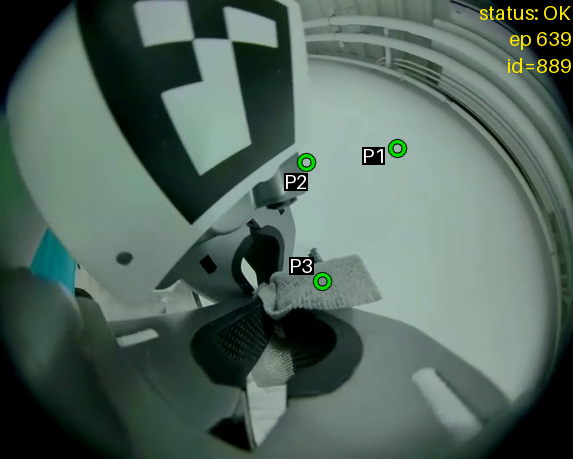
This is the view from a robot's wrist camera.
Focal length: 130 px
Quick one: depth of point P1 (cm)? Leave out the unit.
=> 55.1
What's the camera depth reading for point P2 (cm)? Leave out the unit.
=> 77.5
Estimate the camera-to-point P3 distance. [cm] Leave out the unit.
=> 6.6
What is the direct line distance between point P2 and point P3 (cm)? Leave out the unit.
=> 83.7
